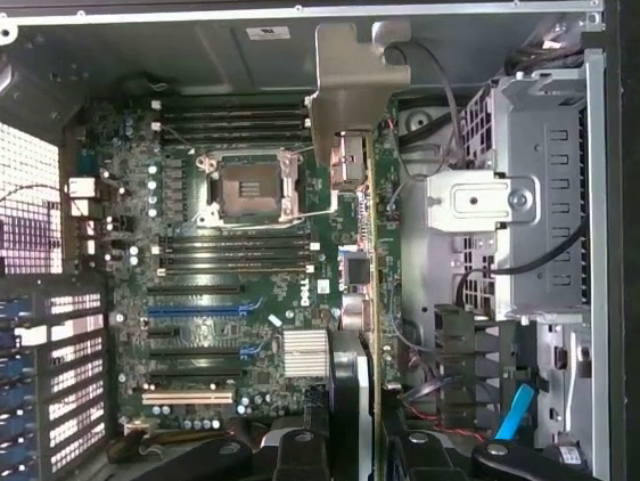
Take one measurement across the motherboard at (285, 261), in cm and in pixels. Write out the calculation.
True span ≈ 28.5 cm
Edge pixels: (104, 267), (398, 258)
Span in pixels = sqrt((398 - 104)^2 + (267 - 258)^2) = 294 px
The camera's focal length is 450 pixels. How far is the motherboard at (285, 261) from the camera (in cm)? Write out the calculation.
Distance from the camera = focal length * true span / span in pixels = 450 * 28.5 / 294 = 43.6 cm
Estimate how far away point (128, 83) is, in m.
0.401
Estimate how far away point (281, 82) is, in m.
0.409
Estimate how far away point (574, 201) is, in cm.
35.0
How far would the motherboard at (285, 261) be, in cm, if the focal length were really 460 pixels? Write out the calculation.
Distance from the camera = focal length * true span / span in pixels = 460 * 28.5 / 294 = 44.6 cm
